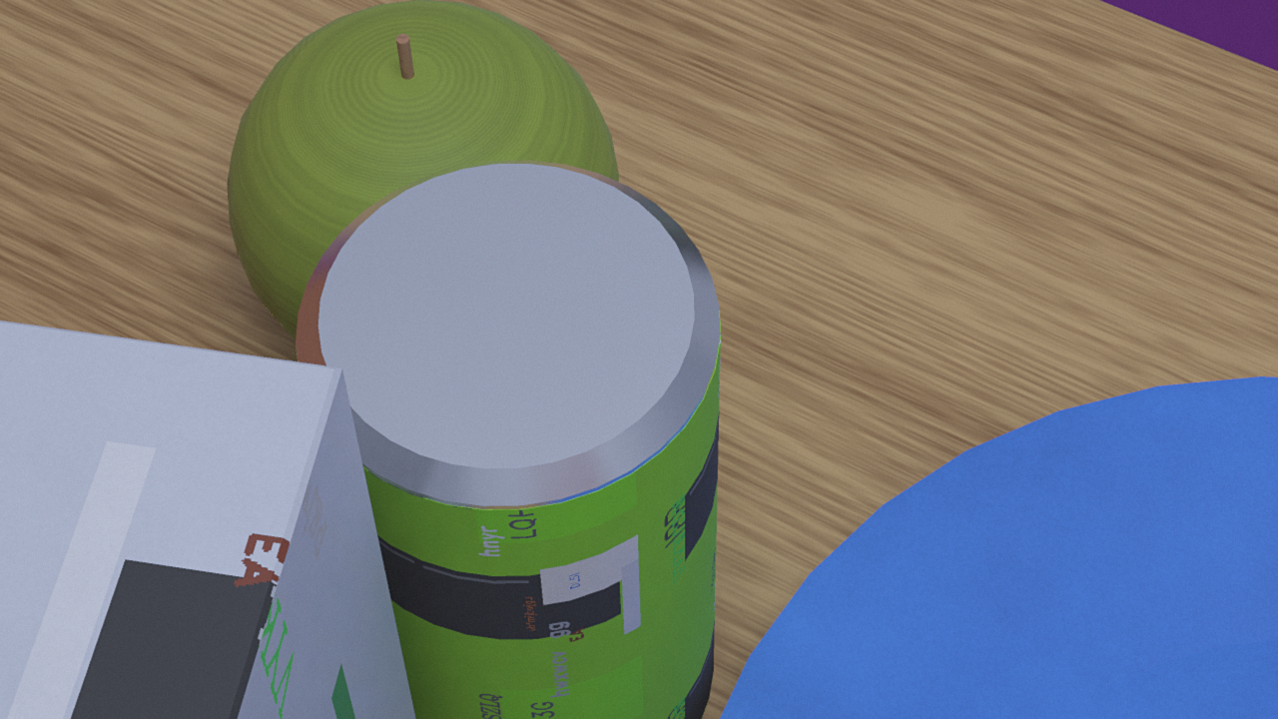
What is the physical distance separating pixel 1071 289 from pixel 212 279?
188 mm

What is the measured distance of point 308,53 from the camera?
1.542 ft

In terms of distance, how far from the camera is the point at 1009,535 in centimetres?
46.7

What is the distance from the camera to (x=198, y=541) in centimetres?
29.7

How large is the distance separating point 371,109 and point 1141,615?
0.178 m

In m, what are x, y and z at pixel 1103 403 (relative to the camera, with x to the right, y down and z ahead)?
(0.093, 0.009, 0.479)

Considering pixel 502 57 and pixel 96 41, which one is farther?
pixel 96 41

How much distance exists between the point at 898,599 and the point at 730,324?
3.29 inches

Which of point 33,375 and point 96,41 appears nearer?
point 33,375

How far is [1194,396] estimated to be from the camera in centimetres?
47.9

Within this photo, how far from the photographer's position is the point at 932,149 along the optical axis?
0.541 metres

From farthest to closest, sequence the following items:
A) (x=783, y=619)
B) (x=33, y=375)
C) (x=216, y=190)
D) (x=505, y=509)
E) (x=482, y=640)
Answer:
(x=216, y=190)
(x=783, y=619)
(x=482, y=640)
(x=505, y=509)
(x=33, y=375)

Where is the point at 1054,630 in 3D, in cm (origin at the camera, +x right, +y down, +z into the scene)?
(8.0, 5.2, 46.1)

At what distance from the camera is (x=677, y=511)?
377 mm

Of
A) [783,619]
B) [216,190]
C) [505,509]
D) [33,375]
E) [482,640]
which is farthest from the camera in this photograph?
[216,190]

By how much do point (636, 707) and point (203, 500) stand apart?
5.40 inches

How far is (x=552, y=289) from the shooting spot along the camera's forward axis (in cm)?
36.9

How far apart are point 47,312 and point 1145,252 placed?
0.241 meters

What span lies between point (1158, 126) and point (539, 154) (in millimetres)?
162

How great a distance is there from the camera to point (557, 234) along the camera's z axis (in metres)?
0.375

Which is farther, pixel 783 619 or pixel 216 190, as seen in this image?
pixel 216 190

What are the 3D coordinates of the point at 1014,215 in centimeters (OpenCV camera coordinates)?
(8.4, -3.2, 53.0)

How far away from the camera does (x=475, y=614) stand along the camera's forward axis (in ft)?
1.247
